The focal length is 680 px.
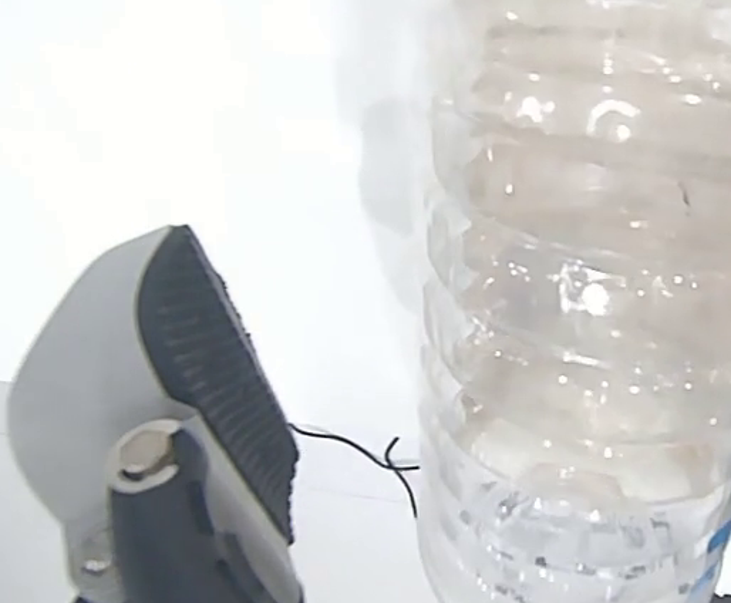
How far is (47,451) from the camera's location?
0.324 feet

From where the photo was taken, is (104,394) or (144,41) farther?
(144,41)

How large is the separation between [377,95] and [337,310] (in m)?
0.064

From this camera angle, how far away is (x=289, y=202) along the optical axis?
0.541 ft

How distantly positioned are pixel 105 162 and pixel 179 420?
0.103m

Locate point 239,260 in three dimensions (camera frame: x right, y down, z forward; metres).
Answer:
(-0.031, -0.010, 0.185)

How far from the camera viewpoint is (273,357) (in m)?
0.206

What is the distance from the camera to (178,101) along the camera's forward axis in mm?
158

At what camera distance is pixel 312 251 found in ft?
0.566

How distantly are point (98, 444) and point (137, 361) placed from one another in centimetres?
1.1

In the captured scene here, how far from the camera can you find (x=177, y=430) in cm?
9.5

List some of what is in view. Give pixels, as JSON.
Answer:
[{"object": "clear plastic water bottle", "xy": [635, 175]}]

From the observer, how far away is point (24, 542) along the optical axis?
2116 millimetres

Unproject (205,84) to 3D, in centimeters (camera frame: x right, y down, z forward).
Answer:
(-3.3, -4.6, 15.2)

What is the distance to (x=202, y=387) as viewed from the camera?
0.345 feet

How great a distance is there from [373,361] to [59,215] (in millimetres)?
90
